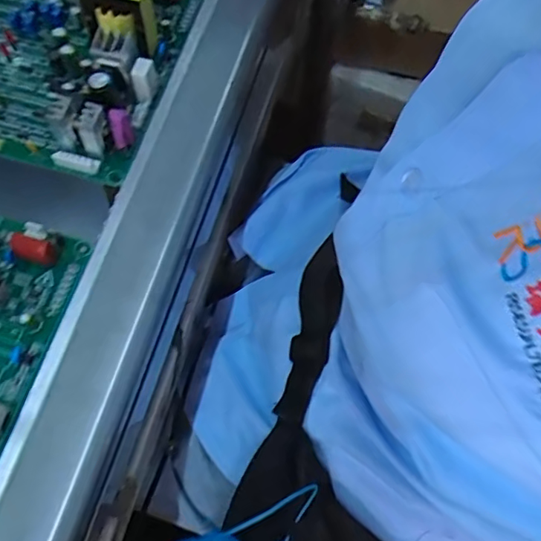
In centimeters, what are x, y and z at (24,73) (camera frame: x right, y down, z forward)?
(-16.6, -13.1, 35.6)

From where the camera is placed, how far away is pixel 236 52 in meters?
0.358

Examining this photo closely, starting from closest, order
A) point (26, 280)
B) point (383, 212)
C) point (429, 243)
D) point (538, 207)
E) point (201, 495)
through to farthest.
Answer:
point (538, 207)
point (429, 243)
point (383, 212)
point (26, 280)
point (201, 495)

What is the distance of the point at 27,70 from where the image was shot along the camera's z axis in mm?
356

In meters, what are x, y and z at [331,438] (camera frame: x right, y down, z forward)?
(0.041, 0.113, 0.347)

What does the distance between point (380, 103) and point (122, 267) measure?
1.688 ft

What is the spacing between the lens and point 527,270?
0.189 m

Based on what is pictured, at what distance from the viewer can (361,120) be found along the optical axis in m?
0.740

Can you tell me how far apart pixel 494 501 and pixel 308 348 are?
16.3cm

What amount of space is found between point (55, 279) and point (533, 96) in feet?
0.794

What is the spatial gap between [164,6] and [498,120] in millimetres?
260

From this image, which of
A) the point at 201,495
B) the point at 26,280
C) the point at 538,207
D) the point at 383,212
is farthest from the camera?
the point at 201,495

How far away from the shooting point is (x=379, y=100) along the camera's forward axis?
2.283ft

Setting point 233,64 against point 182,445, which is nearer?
point 233,64

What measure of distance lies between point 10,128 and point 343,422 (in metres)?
0.287

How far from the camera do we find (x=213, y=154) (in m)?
0.330

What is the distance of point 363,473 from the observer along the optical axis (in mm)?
341

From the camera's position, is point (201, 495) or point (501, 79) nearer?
point (501, 79)

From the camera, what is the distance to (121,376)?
0.868 ft

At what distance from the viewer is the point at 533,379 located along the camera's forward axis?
0.589 feet

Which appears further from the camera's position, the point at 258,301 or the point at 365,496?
the point at 258,301

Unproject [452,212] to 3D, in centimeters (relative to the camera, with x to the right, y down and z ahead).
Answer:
(7.5, -2.4, 22.7)

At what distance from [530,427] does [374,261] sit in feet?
0.344
